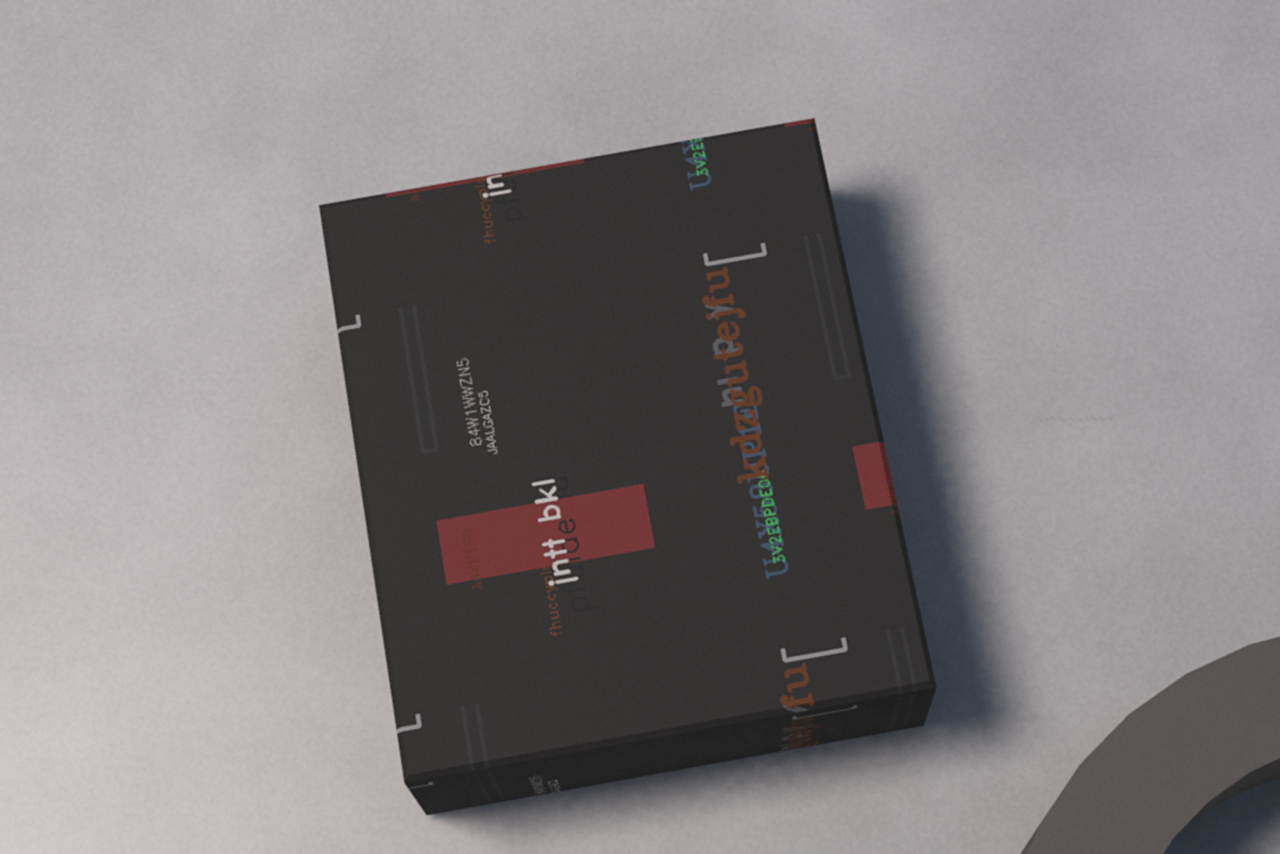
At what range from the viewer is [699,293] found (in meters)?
0.35

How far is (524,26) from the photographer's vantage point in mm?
397

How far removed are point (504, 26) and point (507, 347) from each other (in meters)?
0.07

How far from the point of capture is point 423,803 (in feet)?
1.15

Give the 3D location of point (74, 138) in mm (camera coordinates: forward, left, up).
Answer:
(394, 85, 43)

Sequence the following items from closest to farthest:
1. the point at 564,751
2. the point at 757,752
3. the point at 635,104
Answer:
the point at 564,751
the point at 757,752
the point at 635,104

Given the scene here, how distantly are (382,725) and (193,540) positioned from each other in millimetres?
39

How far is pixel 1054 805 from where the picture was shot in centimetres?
33.4

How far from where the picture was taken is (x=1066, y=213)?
0.39 metres

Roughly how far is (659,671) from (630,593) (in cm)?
1.1

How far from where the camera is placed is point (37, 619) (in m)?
0.37

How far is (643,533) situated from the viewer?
34.5 cm

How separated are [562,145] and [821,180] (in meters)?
0.05

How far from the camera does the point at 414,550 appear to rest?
1.132 feet

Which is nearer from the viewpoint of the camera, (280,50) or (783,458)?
(783,458)

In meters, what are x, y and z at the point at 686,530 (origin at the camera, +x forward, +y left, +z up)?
(0.344, -0.006, -0.014)

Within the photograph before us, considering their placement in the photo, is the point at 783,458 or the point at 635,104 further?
the point at 635,104

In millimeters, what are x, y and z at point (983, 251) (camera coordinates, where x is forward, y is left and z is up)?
(383, -50, 26)

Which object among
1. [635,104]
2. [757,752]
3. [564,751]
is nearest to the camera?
[564,751]

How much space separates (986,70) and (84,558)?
150mm

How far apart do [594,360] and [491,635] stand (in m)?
0.04

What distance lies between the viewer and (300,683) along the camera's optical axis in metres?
0.37
